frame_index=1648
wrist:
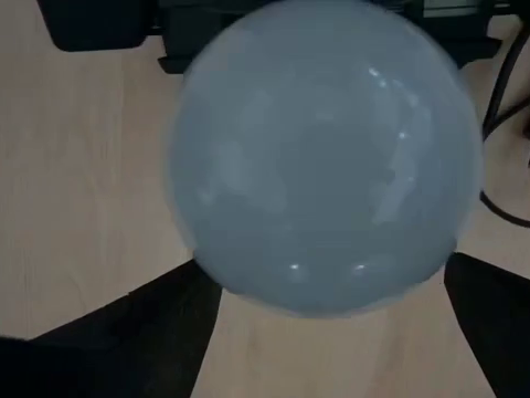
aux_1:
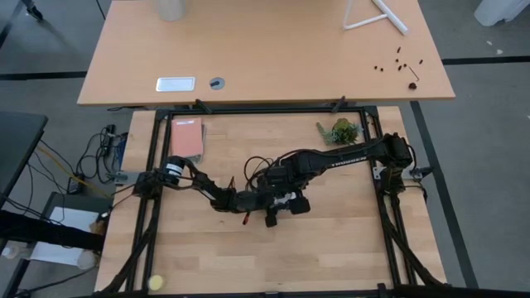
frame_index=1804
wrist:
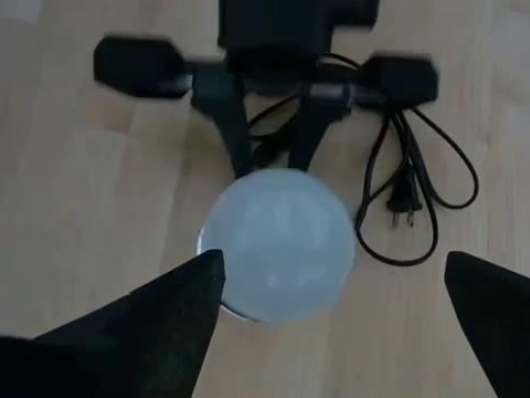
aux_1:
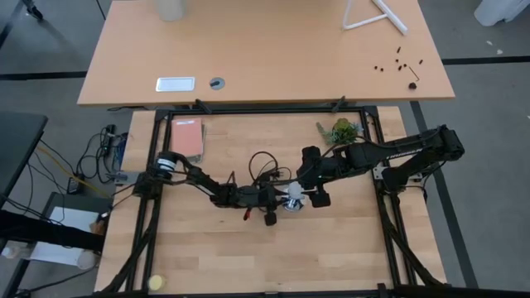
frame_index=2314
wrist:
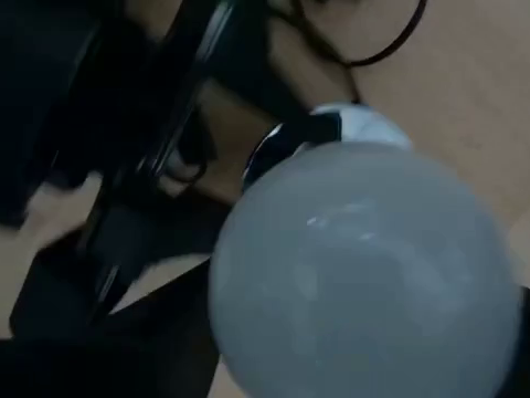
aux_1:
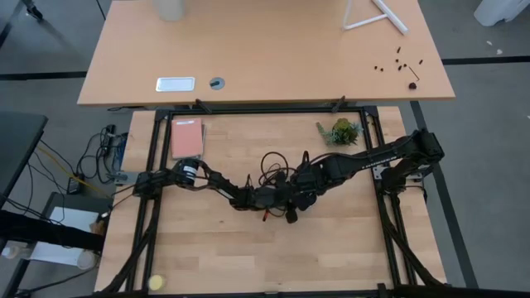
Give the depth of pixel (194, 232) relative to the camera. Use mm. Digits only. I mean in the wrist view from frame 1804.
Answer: 275
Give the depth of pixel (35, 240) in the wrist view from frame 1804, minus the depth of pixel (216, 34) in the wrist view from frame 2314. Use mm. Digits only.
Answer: 144
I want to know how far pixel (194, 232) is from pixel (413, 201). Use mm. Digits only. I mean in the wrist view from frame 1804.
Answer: 174
